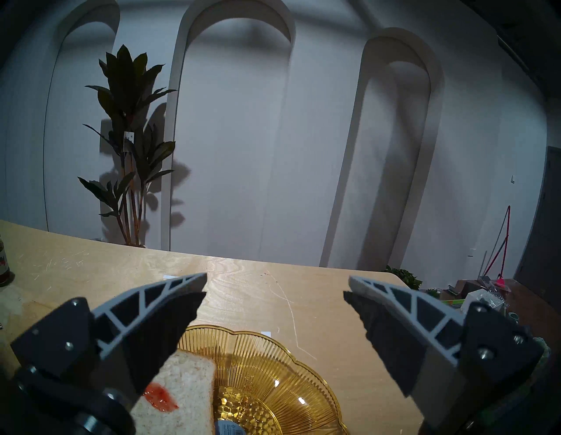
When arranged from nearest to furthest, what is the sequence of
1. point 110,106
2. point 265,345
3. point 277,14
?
point 265,345 < point 110,106 < point 277,14

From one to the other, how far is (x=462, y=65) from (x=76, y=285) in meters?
2.726

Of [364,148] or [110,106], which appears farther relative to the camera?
[364,148]

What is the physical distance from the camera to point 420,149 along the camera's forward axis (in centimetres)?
179.9

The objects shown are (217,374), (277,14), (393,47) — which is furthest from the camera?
(393,47)

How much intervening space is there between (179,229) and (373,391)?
1.831 metres

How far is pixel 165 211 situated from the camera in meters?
1.636

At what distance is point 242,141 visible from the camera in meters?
1.648

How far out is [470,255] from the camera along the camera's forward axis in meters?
2.173

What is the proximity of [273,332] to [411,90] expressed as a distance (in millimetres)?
2210

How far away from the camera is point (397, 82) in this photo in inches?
64.44

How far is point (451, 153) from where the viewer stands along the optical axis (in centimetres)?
164.3

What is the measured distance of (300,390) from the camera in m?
0.207

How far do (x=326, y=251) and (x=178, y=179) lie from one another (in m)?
1.429

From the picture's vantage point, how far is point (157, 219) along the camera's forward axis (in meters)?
1.549

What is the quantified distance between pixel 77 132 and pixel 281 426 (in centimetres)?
228.7

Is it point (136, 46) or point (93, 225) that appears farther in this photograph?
point (93, 225)

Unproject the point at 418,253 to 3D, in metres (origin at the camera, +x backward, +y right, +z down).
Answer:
(-1.869, 1.305, 0.338)

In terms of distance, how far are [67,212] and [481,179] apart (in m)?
3.884

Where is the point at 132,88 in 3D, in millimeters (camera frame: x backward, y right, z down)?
(-1088, -850, -760)

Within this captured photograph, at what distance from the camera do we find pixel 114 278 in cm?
34.8

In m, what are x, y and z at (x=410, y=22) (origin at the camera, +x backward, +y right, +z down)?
(-1.323, 1.076, -1.576)

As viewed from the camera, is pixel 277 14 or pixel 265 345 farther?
pixel 277 14
